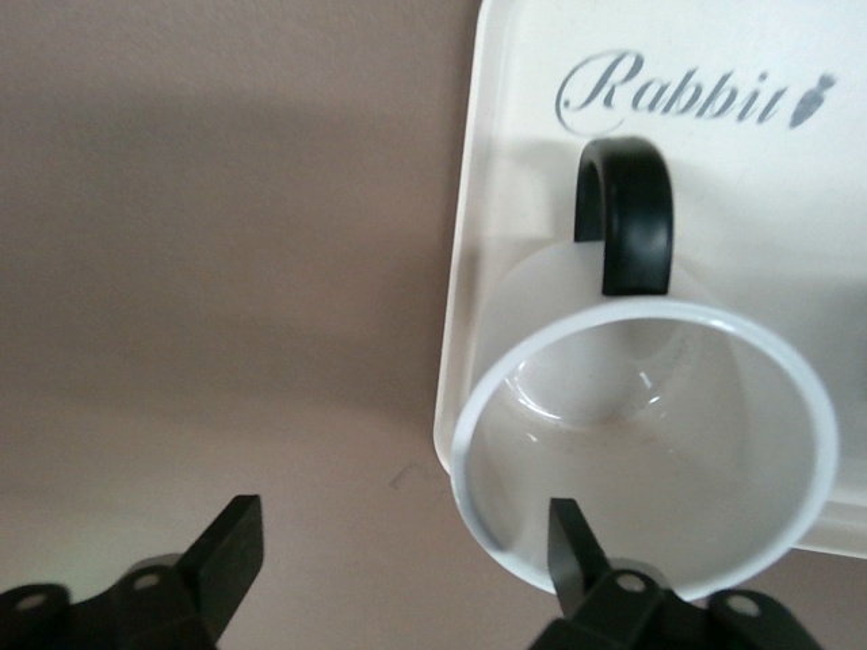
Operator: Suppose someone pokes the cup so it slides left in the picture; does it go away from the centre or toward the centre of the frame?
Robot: Toward the centre
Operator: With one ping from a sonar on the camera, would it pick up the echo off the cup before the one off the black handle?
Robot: No
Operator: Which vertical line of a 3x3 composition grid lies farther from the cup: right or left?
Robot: Left
